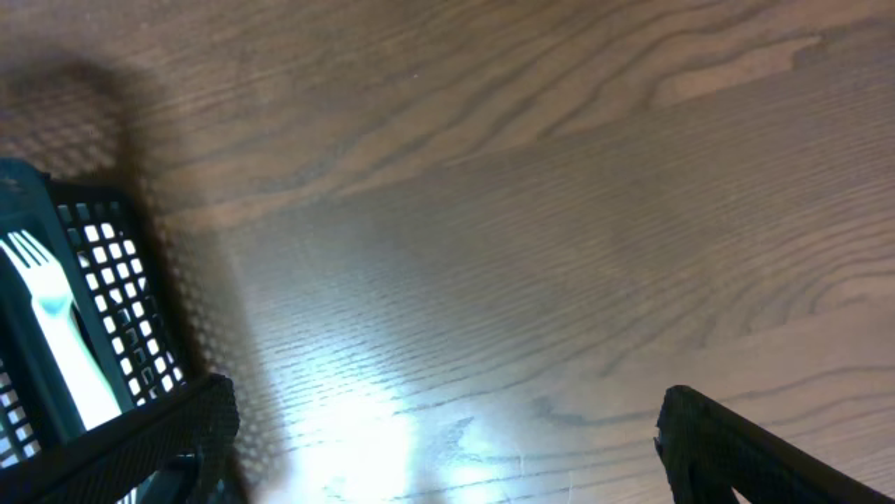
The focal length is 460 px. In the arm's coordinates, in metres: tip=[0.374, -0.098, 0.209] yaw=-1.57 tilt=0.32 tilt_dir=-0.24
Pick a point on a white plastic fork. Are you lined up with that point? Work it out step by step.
White plastic fork: at (38, 268)
Spot straight below the gripper: (419, 261)
Gap right in the picture ≈ -0.240 m
Gap up in the picture ≈ -0.002 m
Picture right, in the arm's axes = (cos(yaw), sin(yaw)) = (cos(-1.57), sin(-1.57)) = (0.001, -1.000)
Picture up, in the arm's axes = (-sin(yaw), cos(yaw)) = (1.000, 0.001)
Move = gap right × picture right + gap up × picture up = -0.240 × (0.001, -1.000) + (-0.002) × (1.000, 0.001) = (-0.002, 0.240) m
Target = tip + move = (0.374, -0.098) + (-0.002, 0.240) = (0.372, 0.142) m
Length of the move = √((-0.002)² + 0.240²) = 0.240 m
Lined up (within 0.02 m)? 0.240 ≥ 0.02, so no
